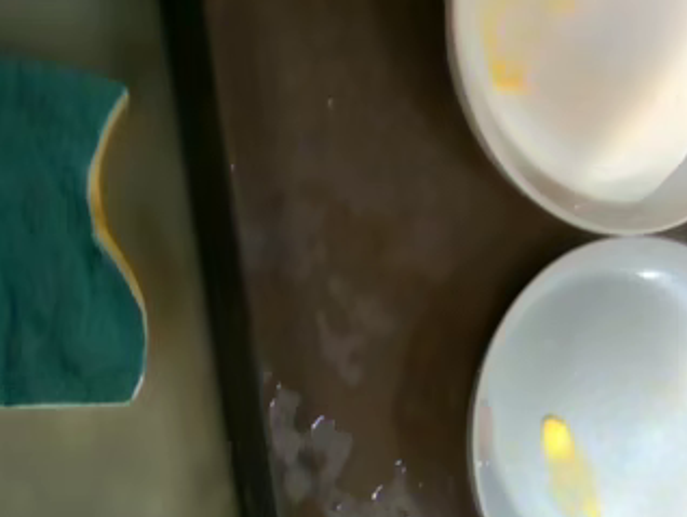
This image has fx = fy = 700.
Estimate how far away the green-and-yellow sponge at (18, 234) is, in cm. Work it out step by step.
True size ≈ 11.3 cm
Edge pixels: (4, 56), (33, 403)
Size in the image = √((33 - 4)² + (403 - 56)²) = 348 px
Distance from the camera = focal length · true size / size in the image = 700 · 11.3 / 348 = 22.7 cm
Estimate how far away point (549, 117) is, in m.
0.32
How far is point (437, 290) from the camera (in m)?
0.31
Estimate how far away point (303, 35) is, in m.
0.29
